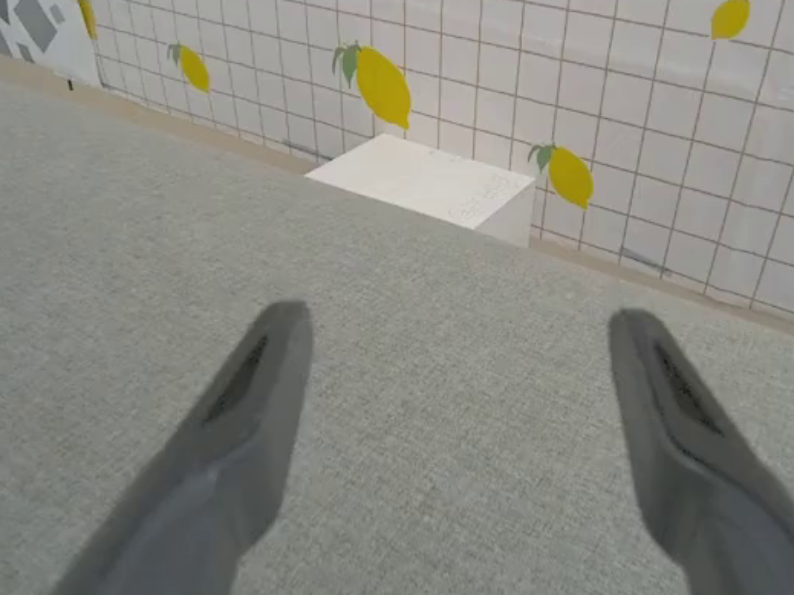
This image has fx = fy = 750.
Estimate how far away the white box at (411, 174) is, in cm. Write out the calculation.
Real size ≈ 23.5 cm
Opposite edges: (344, 153), (531, 213)
Apparent size = √((531 - 344)² + (213 - 153)²) = 196 px
Distance from the camera = focal length × real size / apparent size = 750 × 23.5 / 196 = 89.9 cm
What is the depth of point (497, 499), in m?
0.197
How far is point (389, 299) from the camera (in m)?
0.275
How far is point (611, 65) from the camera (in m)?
0.758
